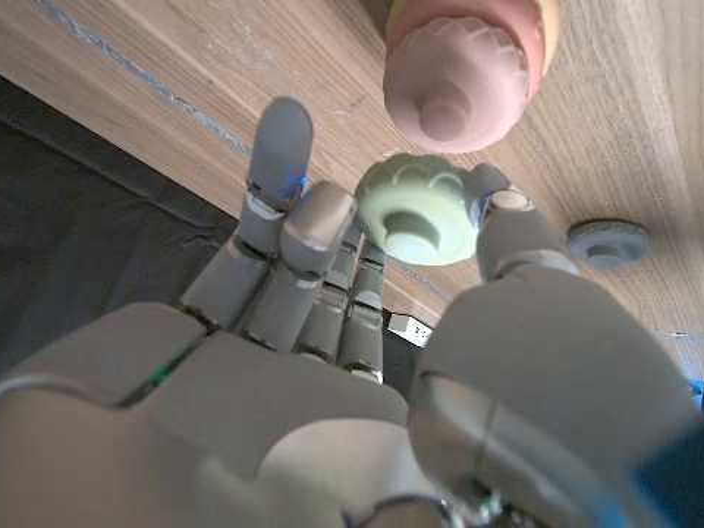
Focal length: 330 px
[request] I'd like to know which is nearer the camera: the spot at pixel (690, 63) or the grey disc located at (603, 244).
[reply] The spot at pixel (690, 63).
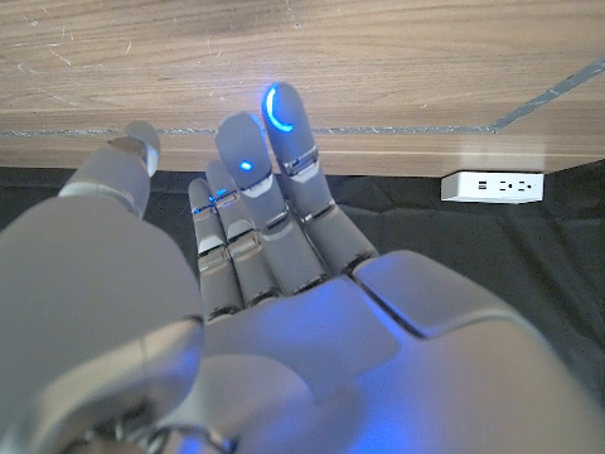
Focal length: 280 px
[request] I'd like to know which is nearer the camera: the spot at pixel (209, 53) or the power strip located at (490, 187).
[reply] The spot at pixel (209, 53).
